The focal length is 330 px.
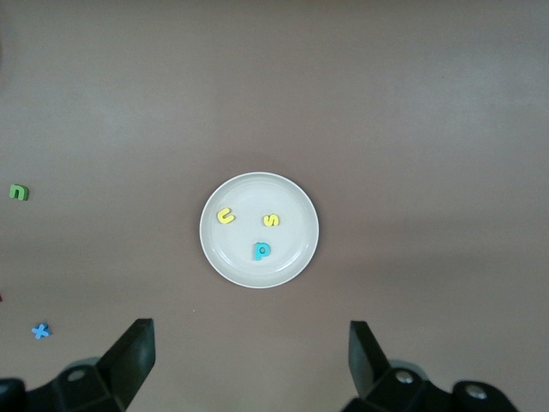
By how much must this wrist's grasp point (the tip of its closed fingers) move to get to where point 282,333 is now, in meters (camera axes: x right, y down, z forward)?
(0.022, 0.170, 0.440)

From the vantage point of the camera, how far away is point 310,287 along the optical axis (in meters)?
0.591

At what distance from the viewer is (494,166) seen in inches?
22.19

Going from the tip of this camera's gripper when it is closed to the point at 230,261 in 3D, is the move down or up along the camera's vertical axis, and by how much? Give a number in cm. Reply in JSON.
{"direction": "down", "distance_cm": 3.4}

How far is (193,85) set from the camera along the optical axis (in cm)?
53.8

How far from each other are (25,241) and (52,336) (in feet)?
0.591

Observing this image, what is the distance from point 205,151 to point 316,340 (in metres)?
0.390

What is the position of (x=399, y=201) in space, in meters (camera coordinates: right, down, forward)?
(0.211, -0.010, 0.570)

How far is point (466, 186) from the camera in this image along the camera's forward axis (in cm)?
56.8

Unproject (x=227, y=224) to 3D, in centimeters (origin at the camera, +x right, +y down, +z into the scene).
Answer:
(-8.3, 2.9, 56.7)

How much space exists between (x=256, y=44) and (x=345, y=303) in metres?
0.466

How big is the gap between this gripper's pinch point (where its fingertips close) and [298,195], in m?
0.398

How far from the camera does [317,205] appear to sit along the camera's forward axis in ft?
1.868

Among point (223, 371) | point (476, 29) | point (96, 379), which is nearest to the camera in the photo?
point (96, 379)

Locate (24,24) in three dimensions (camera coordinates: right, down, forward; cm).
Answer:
(-40.0, -29.0, 52.3)

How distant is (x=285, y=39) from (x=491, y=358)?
0.677 meters

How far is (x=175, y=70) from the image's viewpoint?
0.535 metres

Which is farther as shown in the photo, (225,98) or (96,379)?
(225,98)

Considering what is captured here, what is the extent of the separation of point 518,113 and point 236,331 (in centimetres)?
61.6

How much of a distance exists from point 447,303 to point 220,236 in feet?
1.396

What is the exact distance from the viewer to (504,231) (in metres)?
0.579

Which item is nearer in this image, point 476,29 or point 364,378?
point 364,378

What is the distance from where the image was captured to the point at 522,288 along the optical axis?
0.594 m

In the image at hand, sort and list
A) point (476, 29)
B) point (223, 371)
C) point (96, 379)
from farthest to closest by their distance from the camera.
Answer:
1. point (223, 371)
2. point (476, 29)
3. point (96, 379)

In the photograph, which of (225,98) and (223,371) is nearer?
(225,98)

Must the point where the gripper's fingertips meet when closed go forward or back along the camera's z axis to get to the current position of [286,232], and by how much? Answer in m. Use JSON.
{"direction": "forward", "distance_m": 0.406}

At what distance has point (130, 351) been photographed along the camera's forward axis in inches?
4.93
